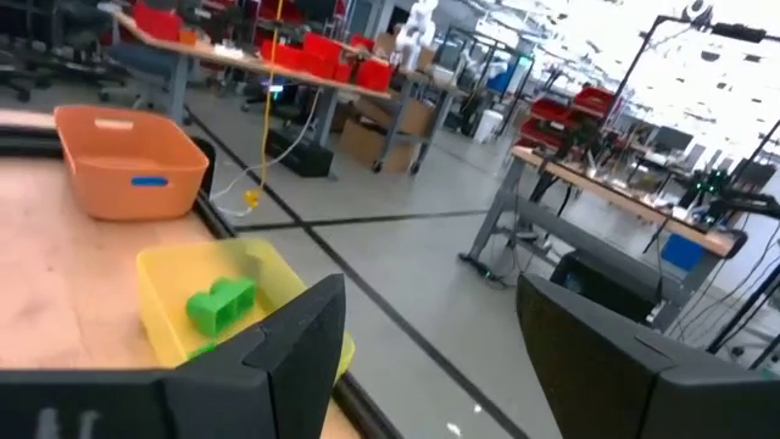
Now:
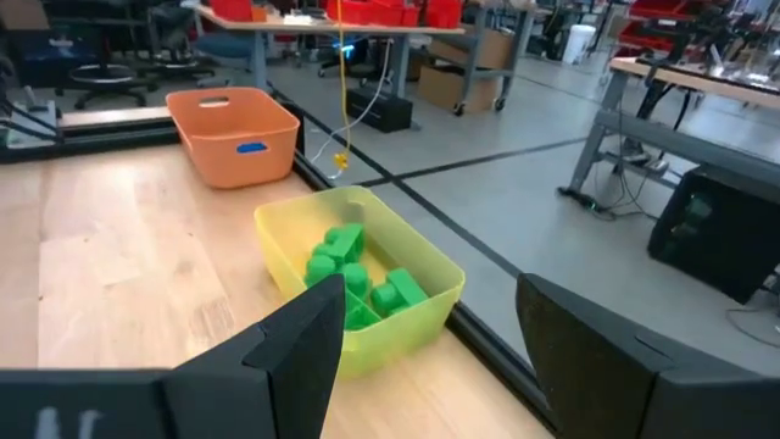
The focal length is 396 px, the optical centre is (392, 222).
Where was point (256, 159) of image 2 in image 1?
[152, 194]
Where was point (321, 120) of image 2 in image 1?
[236, 153]
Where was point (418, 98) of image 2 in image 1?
[339, 149]
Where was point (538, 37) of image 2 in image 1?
[455, 114]
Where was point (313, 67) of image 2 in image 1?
[238, 100]
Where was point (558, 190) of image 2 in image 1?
[459, 256]
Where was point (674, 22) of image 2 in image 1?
[562, 126]
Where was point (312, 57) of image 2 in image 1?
[238, 90]
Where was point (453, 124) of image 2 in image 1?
[370, 180]
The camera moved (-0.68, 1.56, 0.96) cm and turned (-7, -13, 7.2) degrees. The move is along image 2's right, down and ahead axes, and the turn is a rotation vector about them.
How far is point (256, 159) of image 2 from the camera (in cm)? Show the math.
In image 1: (152, 194)
Lens distortion: small
Corrected for the turn = (152, 194) rotated by (7, 13, -7.2) degrees = (255, 172)
Parallax in y = 172 − 159 = 13 px
Pixels from centre = 172 − 222 = -50 px
Depth = (focal length × move down − pixels from centre × move ahead) ÷ parallax = (396 × 1.56 − (-50) × 0.96) ÷ 13 = (617.76 − (-48)) ÷ 13 = 665.76 ÷ 13 = 51.2 cm
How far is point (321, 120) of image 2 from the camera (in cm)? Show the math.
In image 1: (236, 153)
Lens distortion: small
Corrected for the turn = (236, 153) rotated by (7, 13, -7.2) degrees = (320, 122)
Parallax in y = 122 − 120 = 2 px, too small to triangulate
Depth by eye ≈ 312.5 cm
